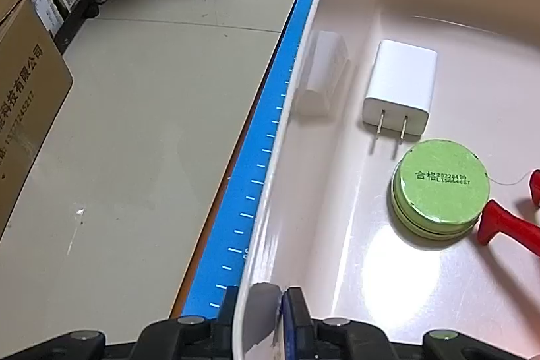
<question>Is the white charger near column 398, row 97 small enough across to fit a 20 mm opening?
(A) No
(B) Yes</question>
<answer>A</answer>
<question>If I'm looking through this camera, how far away is the white charger near column 398, row 97?
(A) 95 mm
(B) 249 mm
(C) 154 mm</question>
<answer>B</answer>
